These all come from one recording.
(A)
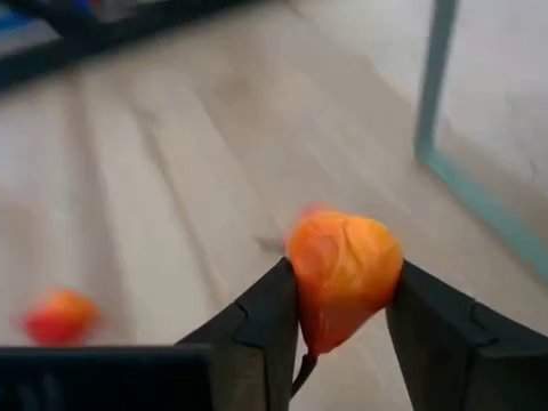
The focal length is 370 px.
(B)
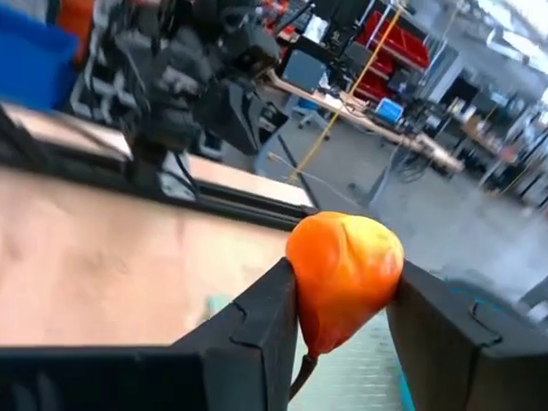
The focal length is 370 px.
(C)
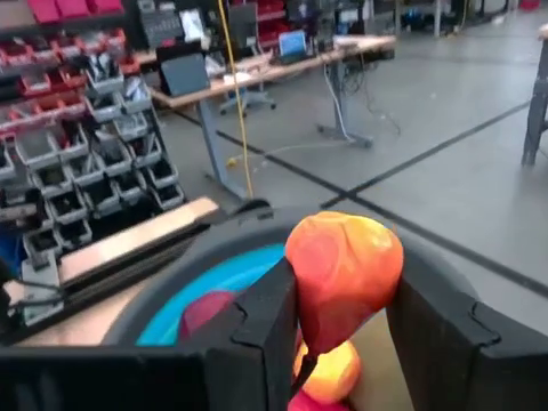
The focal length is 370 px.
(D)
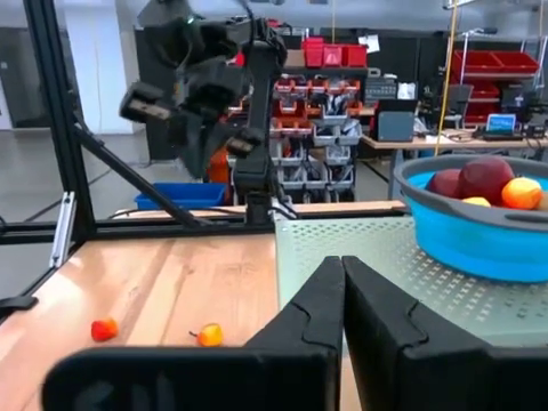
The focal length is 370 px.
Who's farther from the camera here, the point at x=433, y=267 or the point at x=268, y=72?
The point at x=268, y=72
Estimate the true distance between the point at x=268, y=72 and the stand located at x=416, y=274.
57.8 cm
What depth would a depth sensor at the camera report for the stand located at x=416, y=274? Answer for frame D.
33.0 cm
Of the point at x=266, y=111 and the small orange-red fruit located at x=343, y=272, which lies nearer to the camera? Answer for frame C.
The small orange-red fruit located at x=343, y=272
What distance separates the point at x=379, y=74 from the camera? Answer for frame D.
439.6 cm
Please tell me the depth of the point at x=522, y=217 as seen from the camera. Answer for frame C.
187.5 cm
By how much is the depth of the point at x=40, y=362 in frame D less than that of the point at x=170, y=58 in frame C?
155.3 cm
